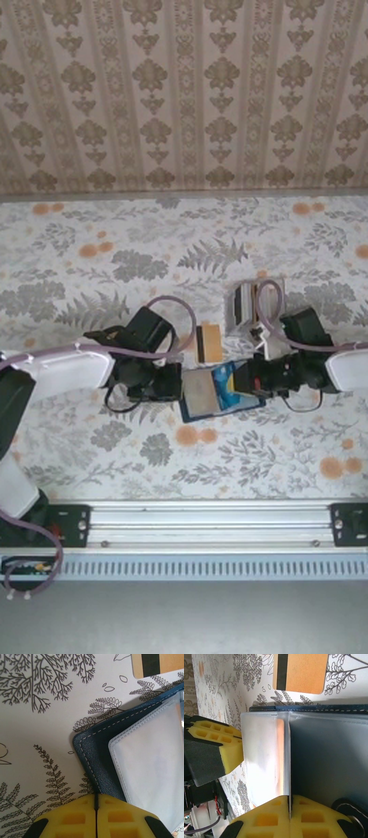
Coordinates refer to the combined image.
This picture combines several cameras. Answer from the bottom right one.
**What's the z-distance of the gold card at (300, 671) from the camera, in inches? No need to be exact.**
4 inches

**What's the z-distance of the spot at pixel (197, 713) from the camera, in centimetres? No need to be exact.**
64 centimetres

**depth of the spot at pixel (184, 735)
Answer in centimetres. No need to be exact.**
14 centimetres

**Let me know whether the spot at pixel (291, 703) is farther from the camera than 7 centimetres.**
yes

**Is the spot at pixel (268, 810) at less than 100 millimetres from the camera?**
yes

